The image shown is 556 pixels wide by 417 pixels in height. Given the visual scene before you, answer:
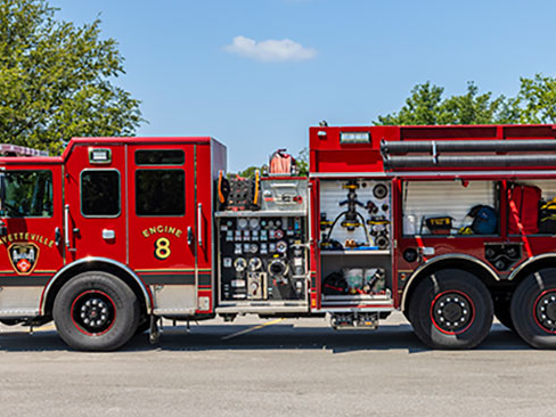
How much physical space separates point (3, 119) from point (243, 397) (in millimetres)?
22870

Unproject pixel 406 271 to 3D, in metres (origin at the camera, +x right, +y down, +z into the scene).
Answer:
(1.67, 0.82, 9.62)

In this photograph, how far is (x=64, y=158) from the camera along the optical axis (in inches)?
391

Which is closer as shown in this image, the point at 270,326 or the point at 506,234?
the point at 506,234

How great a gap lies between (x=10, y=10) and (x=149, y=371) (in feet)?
90.6

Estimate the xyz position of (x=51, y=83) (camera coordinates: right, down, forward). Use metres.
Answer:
(-9.04, -5.00, 30.66)

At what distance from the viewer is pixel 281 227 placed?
9.85 meters

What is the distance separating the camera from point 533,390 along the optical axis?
725 centimetres

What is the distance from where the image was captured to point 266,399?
7.09m

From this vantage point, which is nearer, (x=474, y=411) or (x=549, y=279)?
(x=474, y=411)

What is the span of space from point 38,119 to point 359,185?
74.9ft

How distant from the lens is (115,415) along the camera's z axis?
6.59 meters

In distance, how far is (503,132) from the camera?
9516 millimetres

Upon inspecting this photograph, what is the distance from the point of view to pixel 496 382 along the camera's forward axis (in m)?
7.66

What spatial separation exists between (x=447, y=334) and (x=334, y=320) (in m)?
1.48

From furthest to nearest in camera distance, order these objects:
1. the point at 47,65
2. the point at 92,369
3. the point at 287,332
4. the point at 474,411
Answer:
the point at 47,65 > the point at 287,332 > the point at 92,369 > the point at 474,411

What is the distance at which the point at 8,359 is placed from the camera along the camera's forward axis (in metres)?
9.54

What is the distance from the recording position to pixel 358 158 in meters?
9.69

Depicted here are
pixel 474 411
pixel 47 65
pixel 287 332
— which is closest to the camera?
pixel 474 411

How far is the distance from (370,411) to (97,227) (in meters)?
4.83

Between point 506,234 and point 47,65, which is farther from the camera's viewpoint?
point 47,65

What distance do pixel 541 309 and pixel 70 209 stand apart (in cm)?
626

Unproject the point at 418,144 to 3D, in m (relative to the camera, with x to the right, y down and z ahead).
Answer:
(1.79, -0.82, 9.41)
